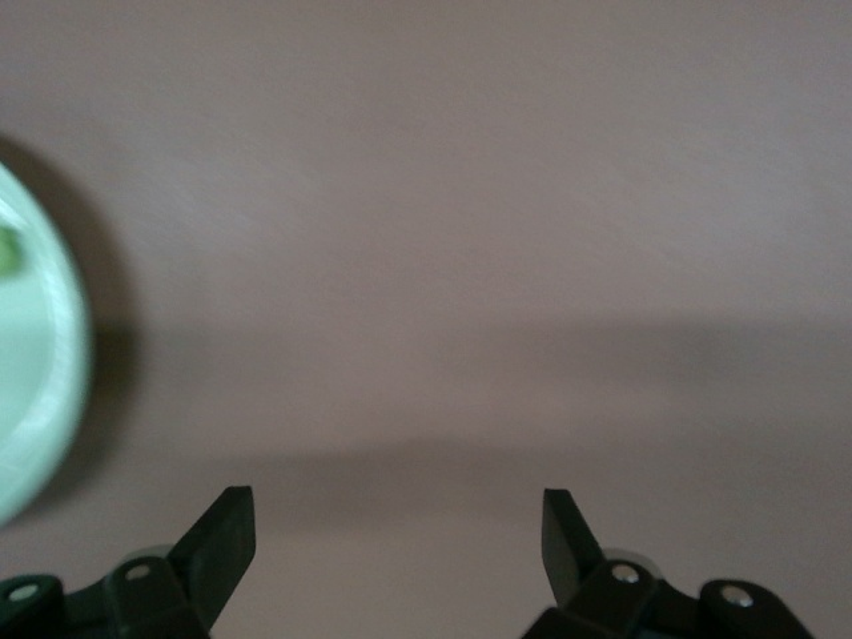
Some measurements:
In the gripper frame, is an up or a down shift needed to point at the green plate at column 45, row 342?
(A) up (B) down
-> (A)
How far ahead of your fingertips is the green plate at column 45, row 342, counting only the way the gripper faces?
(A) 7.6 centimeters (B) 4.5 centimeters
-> (A)
